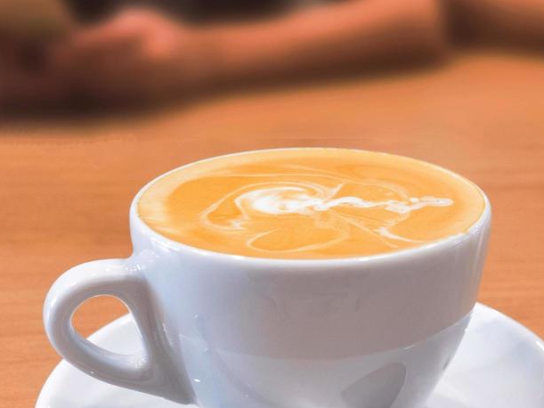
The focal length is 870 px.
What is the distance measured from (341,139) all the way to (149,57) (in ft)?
1.28

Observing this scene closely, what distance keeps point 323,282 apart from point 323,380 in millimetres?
45

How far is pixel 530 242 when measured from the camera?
0.58 meters

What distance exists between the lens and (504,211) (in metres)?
0.64

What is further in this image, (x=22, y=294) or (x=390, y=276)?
(x=22, y=294)

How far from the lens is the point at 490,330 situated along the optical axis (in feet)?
1.34

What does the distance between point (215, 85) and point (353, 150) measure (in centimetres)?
79

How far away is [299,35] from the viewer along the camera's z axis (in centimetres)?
125

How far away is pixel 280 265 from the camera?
290mm

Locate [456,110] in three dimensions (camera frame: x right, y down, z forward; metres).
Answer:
(0.21, -0.11, 0.96)

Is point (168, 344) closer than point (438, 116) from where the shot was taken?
Yes

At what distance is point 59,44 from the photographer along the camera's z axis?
3.75 ft

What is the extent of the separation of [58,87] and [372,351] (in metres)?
0.93

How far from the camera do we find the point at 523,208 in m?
0.64

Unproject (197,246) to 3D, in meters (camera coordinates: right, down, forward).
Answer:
(-0.03, 0.02, 0.31)

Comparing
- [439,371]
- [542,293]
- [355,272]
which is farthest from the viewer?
[542,293]

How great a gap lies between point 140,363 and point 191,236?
6 cm

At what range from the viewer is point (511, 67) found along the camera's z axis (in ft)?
3.95

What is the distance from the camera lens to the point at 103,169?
30.4 inches

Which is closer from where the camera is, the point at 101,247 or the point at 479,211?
the point at 479,211

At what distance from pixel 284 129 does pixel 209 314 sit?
0.60 metres

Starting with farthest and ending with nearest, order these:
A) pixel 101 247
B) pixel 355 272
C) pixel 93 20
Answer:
pixel 93 20 > pixel 101 247 > pixel 355 272

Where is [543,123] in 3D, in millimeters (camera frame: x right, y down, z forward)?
(286, -85, 890)
